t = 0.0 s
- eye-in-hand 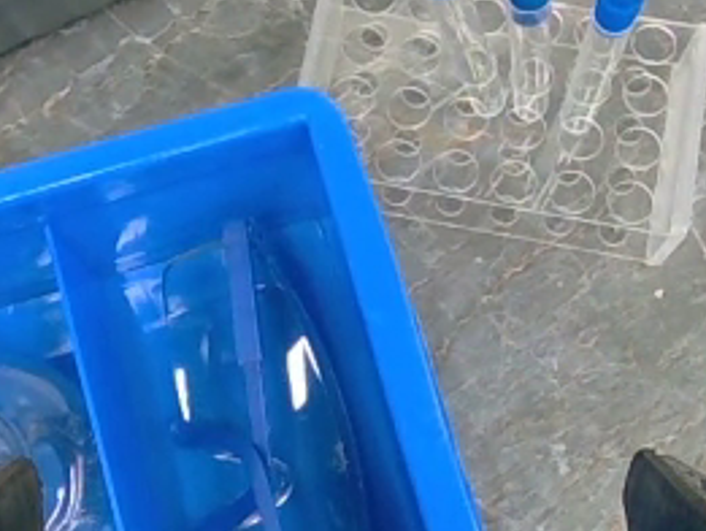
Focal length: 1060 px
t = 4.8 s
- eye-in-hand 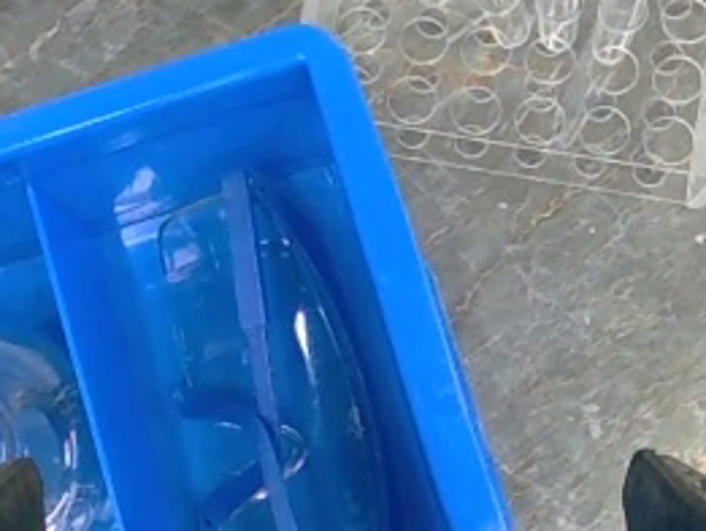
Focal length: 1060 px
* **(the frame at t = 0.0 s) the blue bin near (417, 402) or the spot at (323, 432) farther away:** the spot at (323, 432)
